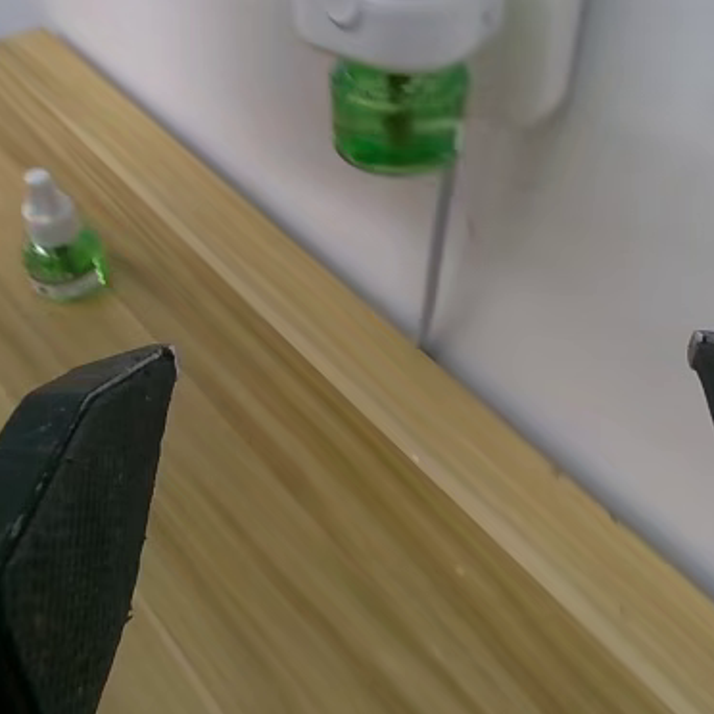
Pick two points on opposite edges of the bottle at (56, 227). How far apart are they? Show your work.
Physical size: about 7.5 cm
Endpoints: (42, 169), (74, 299)
Apparent size = sqrt((74 - 42)^2 + (299 - 169)^2) = 134 px
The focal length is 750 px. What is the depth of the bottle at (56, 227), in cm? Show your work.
Distance from the camera = focal length * physical size / apparent size = 750 * 7.5 / 134 = 42.0 cm
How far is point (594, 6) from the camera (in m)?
0.25
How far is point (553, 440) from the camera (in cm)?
37.3
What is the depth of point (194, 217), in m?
0.47
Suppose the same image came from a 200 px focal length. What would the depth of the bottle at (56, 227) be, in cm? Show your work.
Distance from the camera = focal length * physical size / apparent size = 200 * 7.5 / 134 = 11.2 cm
